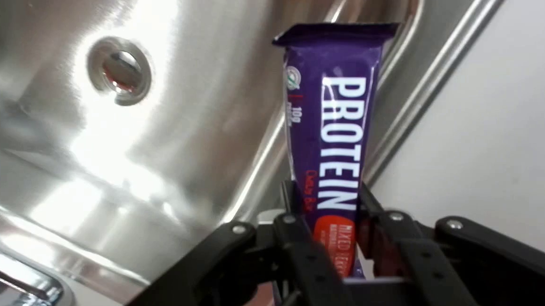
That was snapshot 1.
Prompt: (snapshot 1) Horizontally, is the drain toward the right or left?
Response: Left.

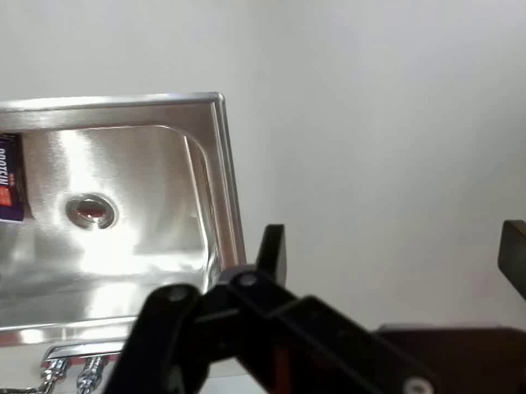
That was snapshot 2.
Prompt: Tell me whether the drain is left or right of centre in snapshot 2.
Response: Left.

